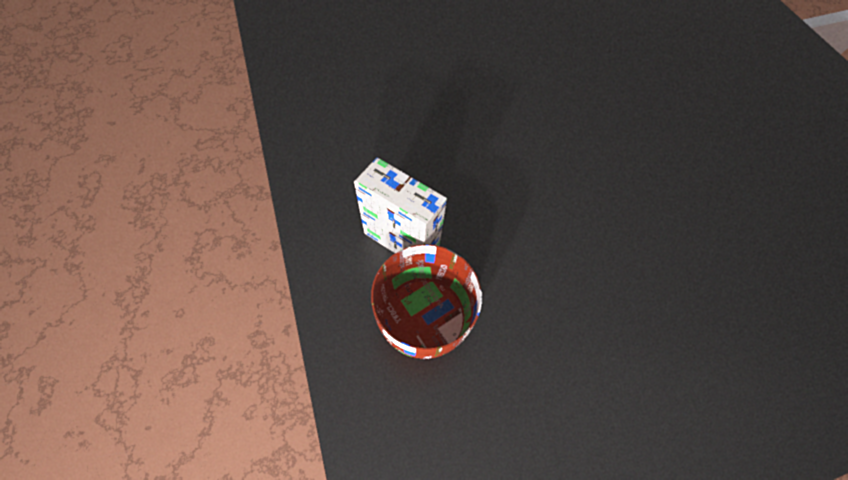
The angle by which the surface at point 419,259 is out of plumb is 3°.
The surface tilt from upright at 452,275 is 7°.
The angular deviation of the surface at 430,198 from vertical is 90°.
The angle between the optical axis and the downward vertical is 27°.
